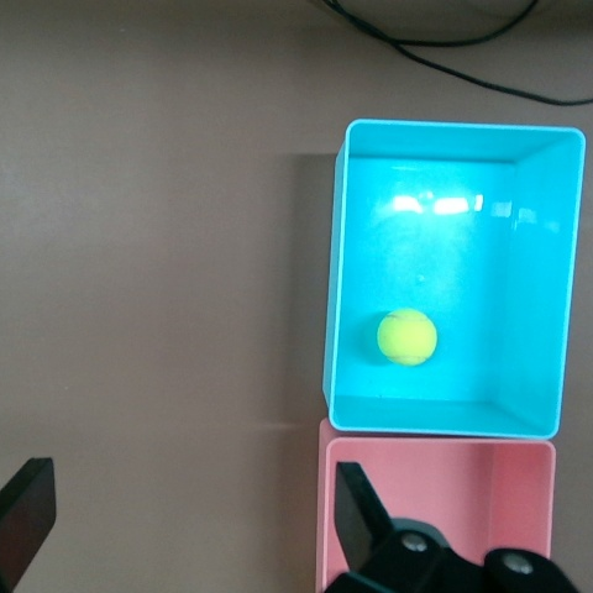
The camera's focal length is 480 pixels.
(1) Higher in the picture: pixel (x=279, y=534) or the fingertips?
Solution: In the picture, the fingertips appear higher than pixel (x=279, y=534).
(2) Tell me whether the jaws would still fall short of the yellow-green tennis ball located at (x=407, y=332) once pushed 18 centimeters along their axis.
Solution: Yep.
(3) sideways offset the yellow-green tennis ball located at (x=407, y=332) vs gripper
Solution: Approximately 21.1 centimeters right.
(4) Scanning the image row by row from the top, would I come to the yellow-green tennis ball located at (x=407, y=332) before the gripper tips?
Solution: Yep.
